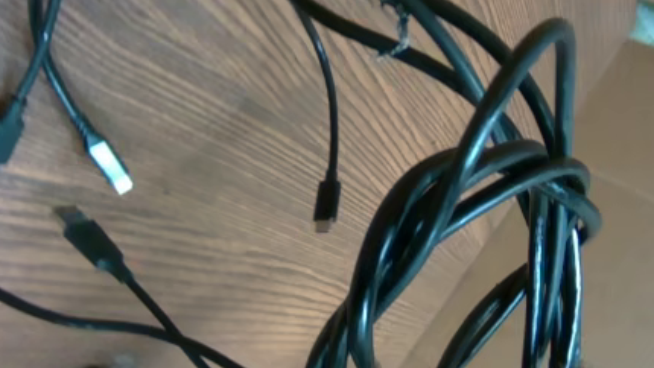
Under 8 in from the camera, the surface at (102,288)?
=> nope
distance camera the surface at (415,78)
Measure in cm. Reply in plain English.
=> The surface at (415,78) appears at a camera distance of 41.9 cm.
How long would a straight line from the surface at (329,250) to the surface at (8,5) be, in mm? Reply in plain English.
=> Going straight from the surface at (329,250) to the surface at (8,5) covers 309 mm.
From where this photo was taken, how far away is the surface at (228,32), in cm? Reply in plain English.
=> The estimated depth of the surface at (228,32) from the camera is 27.6 cm.
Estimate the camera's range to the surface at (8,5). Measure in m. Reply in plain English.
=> The range from the camera to the surface at (8,5) is 0.203 m.
